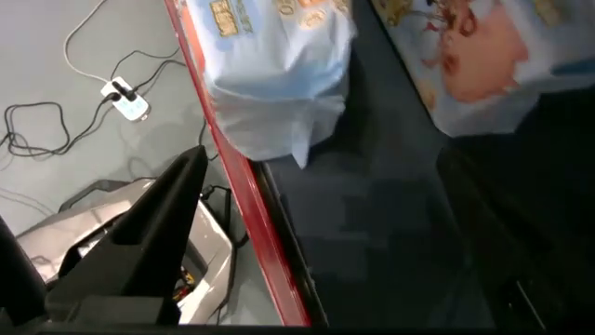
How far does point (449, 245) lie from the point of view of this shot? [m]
0.22
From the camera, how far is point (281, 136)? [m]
0.18
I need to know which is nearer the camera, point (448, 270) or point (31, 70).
point (448, 270)
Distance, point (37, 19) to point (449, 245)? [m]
1.78
